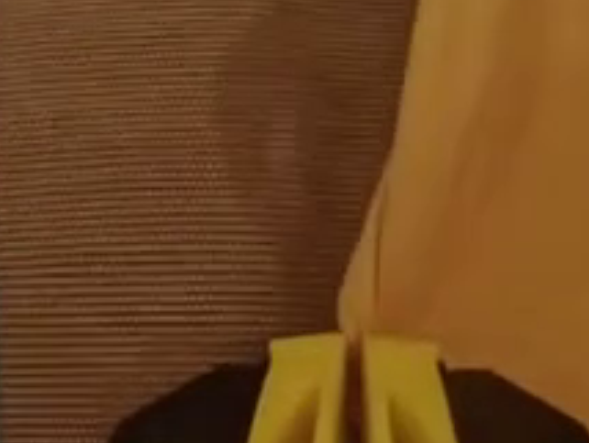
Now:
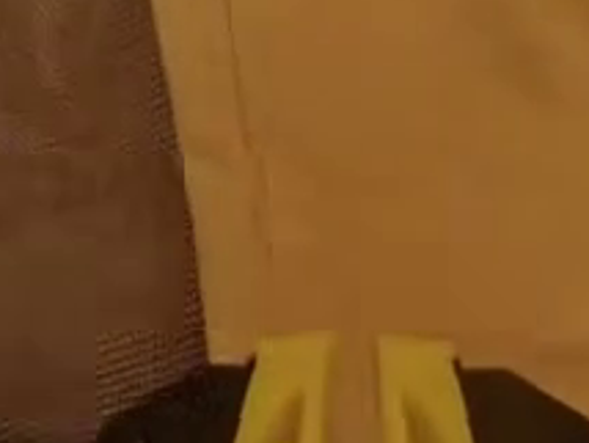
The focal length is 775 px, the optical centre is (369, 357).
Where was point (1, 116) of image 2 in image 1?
[277, 294]
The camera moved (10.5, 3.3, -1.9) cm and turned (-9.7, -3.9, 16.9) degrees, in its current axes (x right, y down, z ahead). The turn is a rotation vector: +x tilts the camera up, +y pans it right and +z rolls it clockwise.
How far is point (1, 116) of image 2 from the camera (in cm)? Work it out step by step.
Match in image 1: (277, 294)
Lens distortion: too large to triangulate
Estimated depth ≈ 24.2 cm
